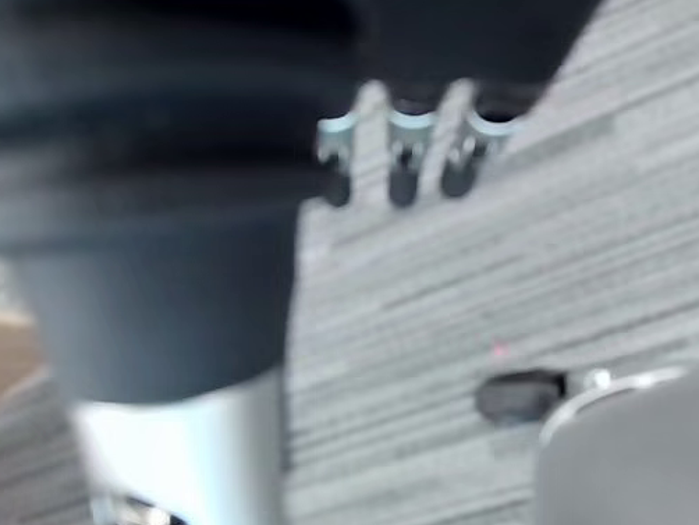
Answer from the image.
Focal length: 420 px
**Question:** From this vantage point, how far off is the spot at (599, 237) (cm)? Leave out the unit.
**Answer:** 59.9

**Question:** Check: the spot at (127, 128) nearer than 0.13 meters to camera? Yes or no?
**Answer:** yes

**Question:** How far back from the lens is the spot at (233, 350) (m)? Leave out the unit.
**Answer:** 0.080

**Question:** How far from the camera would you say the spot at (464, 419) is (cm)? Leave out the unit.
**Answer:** 58.4

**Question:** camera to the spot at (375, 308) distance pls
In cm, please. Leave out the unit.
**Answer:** 66.0

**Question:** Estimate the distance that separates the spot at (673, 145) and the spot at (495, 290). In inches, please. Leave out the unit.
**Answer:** 12.7

